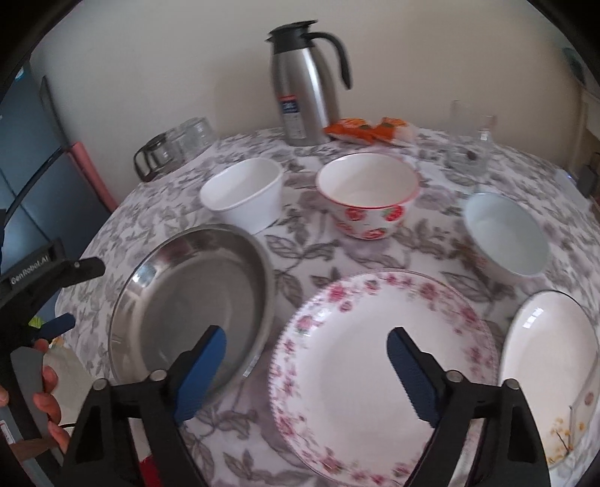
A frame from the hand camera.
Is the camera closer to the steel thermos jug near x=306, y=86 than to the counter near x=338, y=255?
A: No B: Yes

A

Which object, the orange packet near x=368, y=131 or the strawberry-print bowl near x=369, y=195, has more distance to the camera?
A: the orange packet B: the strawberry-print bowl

A

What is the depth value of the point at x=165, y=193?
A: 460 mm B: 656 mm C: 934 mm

A

